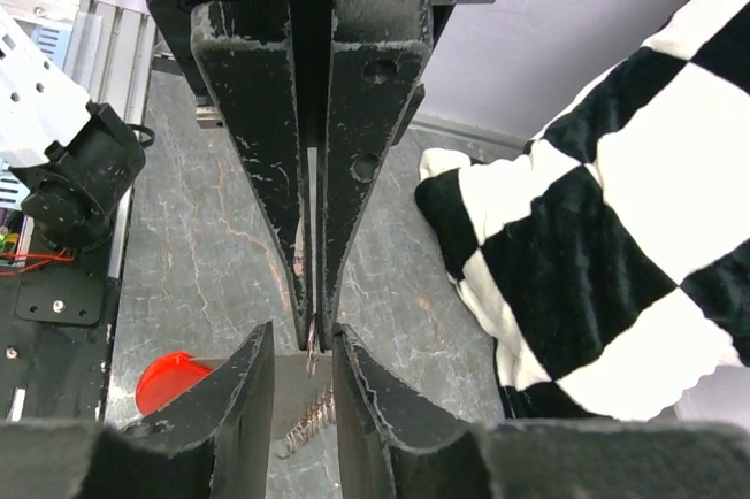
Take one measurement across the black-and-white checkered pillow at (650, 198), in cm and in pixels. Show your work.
True span ~ 32.8 cm
Edge pixels: (597, 79), (724, 364)
Span in the image = sqrt((724 - 597)**2 + (364 - 79)**2) = 312 px
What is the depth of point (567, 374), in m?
0.490
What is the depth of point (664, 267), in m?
0.451
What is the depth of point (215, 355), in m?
0.476
